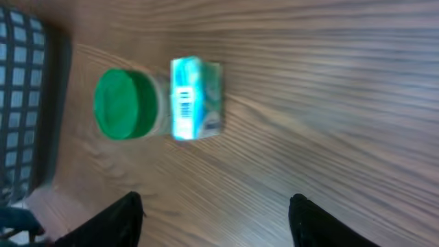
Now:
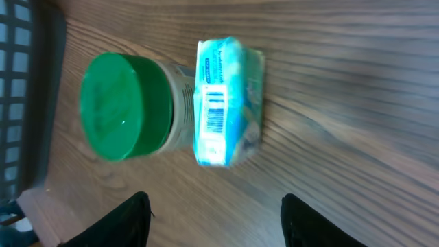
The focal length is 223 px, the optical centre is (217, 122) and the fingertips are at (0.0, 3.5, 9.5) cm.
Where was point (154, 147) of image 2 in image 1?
[147, 130]
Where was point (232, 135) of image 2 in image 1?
[196, 118]
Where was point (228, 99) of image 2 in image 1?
[193, 96]
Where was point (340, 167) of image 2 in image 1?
[277, 141]
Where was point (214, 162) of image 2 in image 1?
[186, 137]
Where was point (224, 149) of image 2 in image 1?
[191, 127]
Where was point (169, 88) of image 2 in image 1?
[155, 91]
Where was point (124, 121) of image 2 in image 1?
[125, 113]
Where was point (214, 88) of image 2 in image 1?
[184, 89]
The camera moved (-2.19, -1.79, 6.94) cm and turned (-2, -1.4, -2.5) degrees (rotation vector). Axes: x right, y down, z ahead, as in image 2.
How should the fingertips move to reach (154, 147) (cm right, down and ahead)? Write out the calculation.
Same point in image 1: (147, 130)
Lens distortion: small
Corrected for the turn = (147, 130) rotated by (2, 1.4, 2.5) degrees = (153, 119)
Parallax in y = 119 - 147 = -28 px
Pixels from centre = 119 - 122 = -3 px
Depth = (focal length * move down - pixels from centre * move ahead) / parallax = (223 * (-1.79) - (-3) * 6.94) / (-28) = (-399.17 - (-20.82)) / (-28) = -378.35 / (-28) = 13.5 cm
Right of the camera = (x - centre x) * depth / focal length = (154 - 217) * 13.5 / 223 = -3.8 cm
Down from the camera = (y - centre y) * depth / focal length = (147 - 122) * 13.5 / 223 = 1.5 cm
From the fingertips = (right, down, depth) - fingertips = (-3.8, 1.5, 13.5) - (0.0, 3.5, 9.5) = (-3.8, -2.0, 4.0) cm
If I closed now, would that point be between the fingertips? no
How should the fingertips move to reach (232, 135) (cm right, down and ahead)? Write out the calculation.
Same point in image 1: (196, 118)
Lens distortion: small
Corrected for the turn = (196, 118) rotated by (2, 1.4, 2.5) degrees = (202, 109)
Parallax in x = 202 - 232 = -30 px
Pixels from centre = 202 - 217 = -15 px
Depth = (focal length * move right - pixels from centre * move ahead) / parallax = (223 * (-2.19) - (-15) * 6.94) / (-30) = (-488.37 - (-104.1)) / (-30) = -384.27 / (-30) = 12.8 cm
Right of the camera = (x - centre x) * depth / focal length = (232 - 217) * 12.8 / 223 = 0.9 cm
Down from the camera = (y - centre y) * depth / focal length = (135 - 122) * 12.8 / 223 = 0.7 cm
From the fingertips = (right, down, depth) - fingertips = (0.9, 0.7, 12.8) - (0.0, 3.5, 9.5) = (0.9, -2.8, 3.3) cm
If I closed now, would that point be between the fingertips? no
